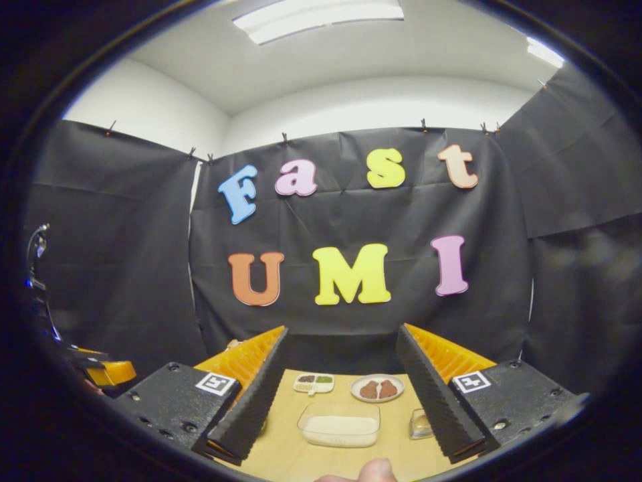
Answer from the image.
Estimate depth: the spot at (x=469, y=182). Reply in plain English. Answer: The camera is 0.890 m from the spot at (x=469, y=182).
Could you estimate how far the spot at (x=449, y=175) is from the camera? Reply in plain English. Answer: Close to 0.932 m.
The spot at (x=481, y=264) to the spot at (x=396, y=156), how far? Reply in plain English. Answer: About 0.764 m apart.
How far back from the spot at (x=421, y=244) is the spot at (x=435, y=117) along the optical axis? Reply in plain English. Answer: Roughly 0.316 m.
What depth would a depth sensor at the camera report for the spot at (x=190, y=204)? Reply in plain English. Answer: 1.159 m, roughly.
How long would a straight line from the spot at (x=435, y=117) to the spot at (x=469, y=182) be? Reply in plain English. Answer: approx 0.816 m
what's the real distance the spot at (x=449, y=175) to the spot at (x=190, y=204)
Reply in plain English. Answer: Estimated: 1.497 m.
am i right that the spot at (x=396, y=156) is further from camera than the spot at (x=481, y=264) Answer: Yes.
